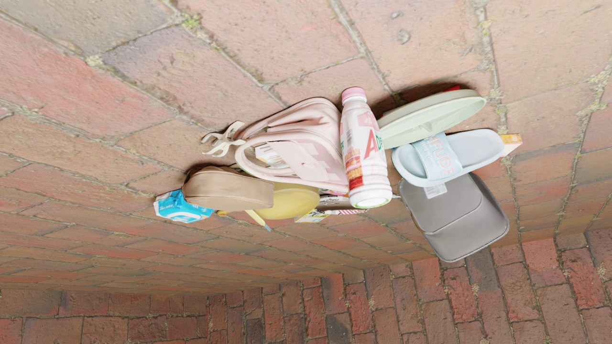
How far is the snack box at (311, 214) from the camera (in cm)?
138.6
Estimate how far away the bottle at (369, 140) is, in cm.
71.0
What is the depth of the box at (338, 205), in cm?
126.9
